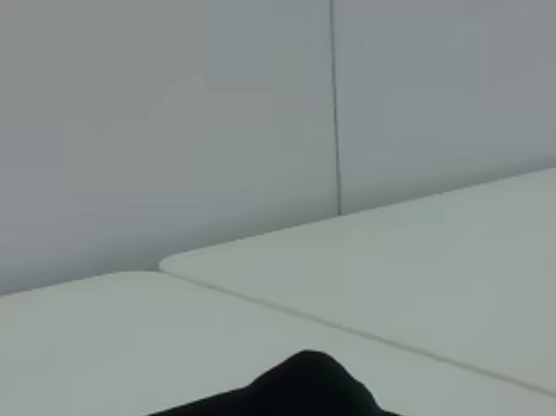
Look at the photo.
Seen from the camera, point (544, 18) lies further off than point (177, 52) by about 0.202 metres.
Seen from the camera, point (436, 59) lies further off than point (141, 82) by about 0.155 metres.
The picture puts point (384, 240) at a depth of 0.918 metres.
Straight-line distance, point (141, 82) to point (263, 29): 0.108 metres.
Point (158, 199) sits 0.913 metres from the camera.
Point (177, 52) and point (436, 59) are 0.241 metres apart.
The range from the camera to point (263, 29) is 0.943 metres.
